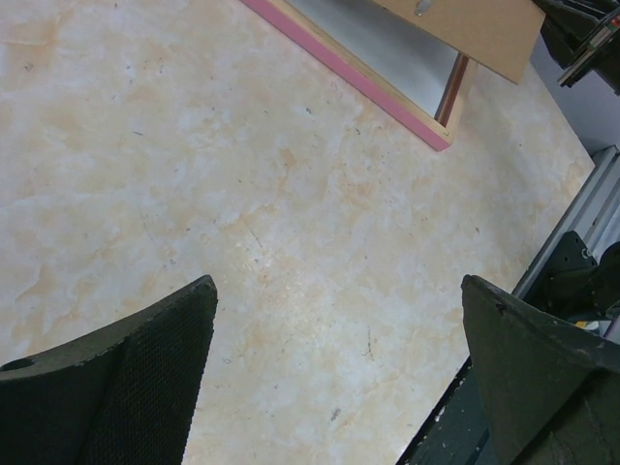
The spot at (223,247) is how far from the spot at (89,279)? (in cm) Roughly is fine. Roughly 10 cm.
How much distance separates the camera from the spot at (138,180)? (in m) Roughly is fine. Its depth is about 0.33 m.
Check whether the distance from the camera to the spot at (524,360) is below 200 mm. Yes.
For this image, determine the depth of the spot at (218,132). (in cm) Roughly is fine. 37 cm from the camera.
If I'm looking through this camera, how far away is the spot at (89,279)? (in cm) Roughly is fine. The depth is 30 cm.
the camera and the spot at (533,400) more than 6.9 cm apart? Yes.
